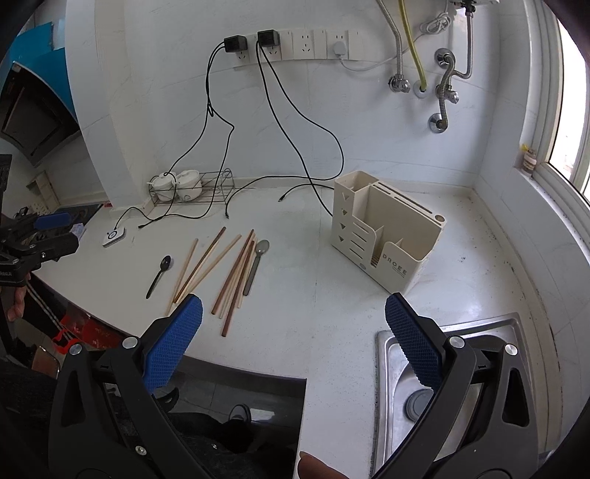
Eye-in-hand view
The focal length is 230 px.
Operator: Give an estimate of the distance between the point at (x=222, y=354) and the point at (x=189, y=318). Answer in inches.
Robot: It's about 12.1 inches.
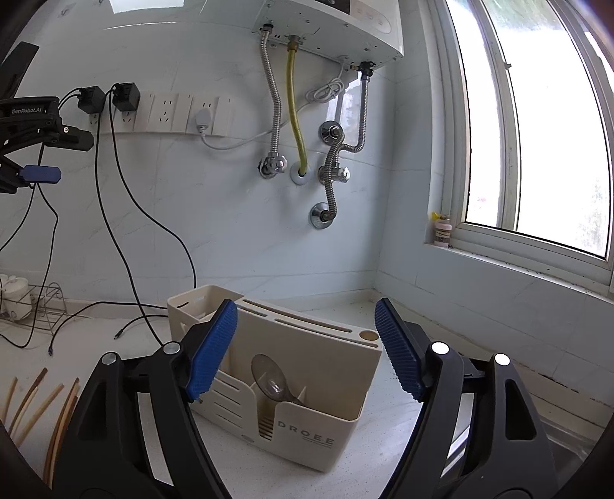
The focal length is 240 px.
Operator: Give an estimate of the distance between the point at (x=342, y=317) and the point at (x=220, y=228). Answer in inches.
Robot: It's about 14.2 inches.
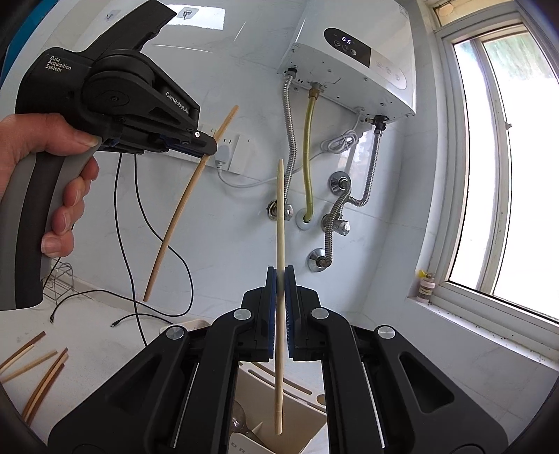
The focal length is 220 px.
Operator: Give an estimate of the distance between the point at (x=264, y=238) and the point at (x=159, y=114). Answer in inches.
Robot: It's about 16.0 inches.
